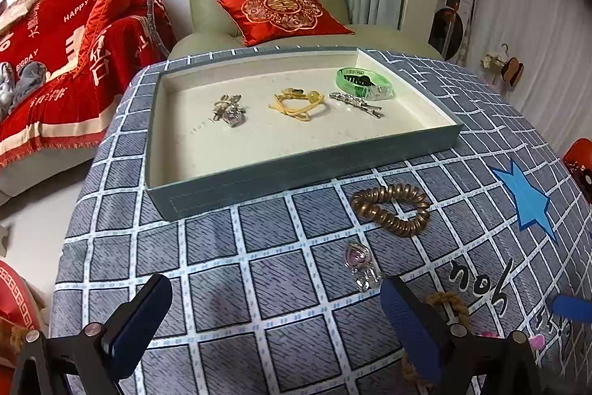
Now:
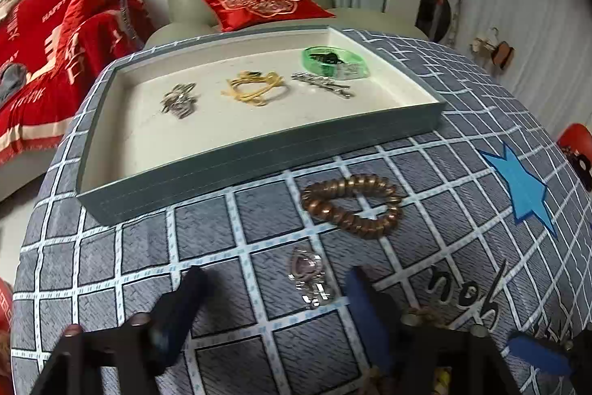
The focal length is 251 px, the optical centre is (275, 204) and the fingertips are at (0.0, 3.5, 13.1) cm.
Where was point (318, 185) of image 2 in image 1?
[364, 192]
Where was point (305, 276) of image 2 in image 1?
[357, 264]
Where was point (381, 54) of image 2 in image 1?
[403, 75]
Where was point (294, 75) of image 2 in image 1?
[332, 94]
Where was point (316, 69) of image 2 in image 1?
[349, 89]
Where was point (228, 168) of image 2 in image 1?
[286, 175]
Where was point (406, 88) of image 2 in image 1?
[428, 110]
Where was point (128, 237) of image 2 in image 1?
[192, 231]
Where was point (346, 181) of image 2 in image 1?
[385, 189]
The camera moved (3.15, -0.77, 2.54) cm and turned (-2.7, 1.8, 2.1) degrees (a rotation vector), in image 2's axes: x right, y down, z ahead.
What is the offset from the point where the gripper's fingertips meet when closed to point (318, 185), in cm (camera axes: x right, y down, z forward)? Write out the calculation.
Match in image 1: (364, 192)
Lens distortion: too large to triangulate
Depth by eye ~ 14.5 cm
Right of the camera = (x - centre x) * depth / focal length = (318 - 275) * 14.5 / 251 = 2.5 cm
Down from the camera = (y - centre y) * depth / focal length = (185 - 204) * 14.5 / 251 = -1.1 cm
From the fingertips = (right, down, depth) - fingertips = (2.5, -1.1, 14.5) - (0.0, 3.5, 13.1) = (2.5, -4.6, 1.4) cm
Would the fingertips close on that exact spot? no
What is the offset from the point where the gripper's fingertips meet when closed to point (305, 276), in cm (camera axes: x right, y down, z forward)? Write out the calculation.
Match in image 1: (357, 264)
Lens distortion: too large to triangulate
Depth by eye ~ 12.3 cm
Right of the camera = (x - centre x) * depth / focal length = (305 - 275) * 12.3 / 251 = 1.5 cm
Down from the camera = (y - centre y) * depth / focal length = (276 - 204) * 12.3 / 251 = 3.5 cm
From the fingertips = (right, down, depth) - fingertips = (1.5, 3.5, 12.3) - (0.0, 3.5, 13.1) = (1.5, 0.0, -0.8) cm
Would the fingertips close on that exact spot? yes
